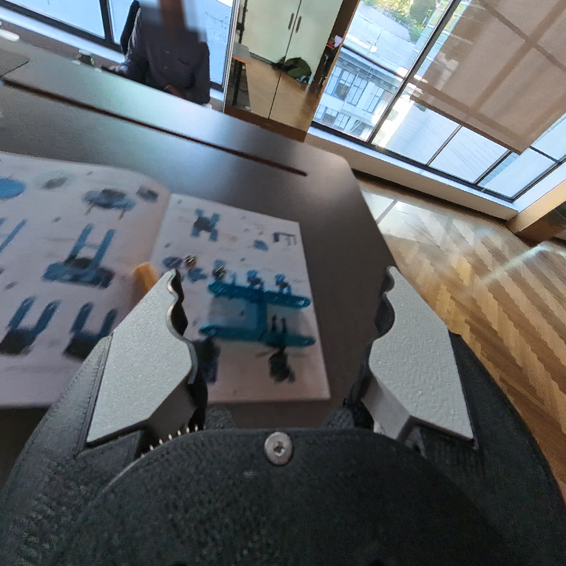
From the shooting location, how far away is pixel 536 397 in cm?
215.4

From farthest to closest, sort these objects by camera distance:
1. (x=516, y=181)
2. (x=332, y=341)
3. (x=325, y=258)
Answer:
(x=516, y=181), (x=325, y=258), (x=332, y=341)

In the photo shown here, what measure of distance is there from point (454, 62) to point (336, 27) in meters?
1.42

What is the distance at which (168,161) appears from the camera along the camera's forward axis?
0.40 metres

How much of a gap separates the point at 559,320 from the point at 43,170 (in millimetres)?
5013

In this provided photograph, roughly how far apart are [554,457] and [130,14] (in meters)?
4.45

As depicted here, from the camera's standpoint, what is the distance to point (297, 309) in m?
0.31

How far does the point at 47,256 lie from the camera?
0.23 m

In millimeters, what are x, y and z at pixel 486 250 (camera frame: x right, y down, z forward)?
(3240, -519, 3785)

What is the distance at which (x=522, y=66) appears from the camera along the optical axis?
9.292 feet

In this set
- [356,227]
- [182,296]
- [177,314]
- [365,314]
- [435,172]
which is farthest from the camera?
[435,172]

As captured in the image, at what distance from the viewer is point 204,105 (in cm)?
183.8

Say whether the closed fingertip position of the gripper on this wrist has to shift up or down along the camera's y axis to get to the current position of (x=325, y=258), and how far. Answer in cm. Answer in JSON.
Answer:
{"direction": "up", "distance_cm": 2.9}

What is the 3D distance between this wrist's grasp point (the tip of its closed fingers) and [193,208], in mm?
258

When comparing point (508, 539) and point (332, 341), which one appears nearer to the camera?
point (508, 539)

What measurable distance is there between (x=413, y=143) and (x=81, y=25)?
13.938 feet

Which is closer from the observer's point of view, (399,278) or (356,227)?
(399,278)

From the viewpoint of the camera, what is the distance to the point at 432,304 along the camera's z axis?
243.2cm

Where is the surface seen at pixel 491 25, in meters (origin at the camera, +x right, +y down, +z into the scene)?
(2.217, -2.741, 2.527)

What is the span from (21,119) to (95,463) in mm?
519

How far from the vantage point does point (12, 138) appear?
12.35 inches

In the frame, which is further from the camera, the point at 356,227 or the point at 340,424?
the point at 356,227

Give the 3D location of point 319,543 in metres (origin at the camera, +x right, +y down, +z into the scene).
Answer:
(0.006, 0.042, 0.039)

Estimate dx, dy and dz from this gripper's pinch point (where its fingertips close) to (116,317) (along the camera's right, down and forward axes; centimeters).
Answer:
(-15.7, 4.6, 7.3)

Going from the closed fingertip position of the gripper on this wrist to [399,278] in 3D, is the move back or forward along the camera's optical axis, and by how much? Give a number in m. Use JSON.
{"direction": "back", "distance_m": 0.038}

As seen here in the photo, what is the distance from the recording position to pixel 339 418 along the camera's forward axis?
0.06 meters

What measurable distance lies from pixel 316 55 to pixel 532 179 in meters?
4.62
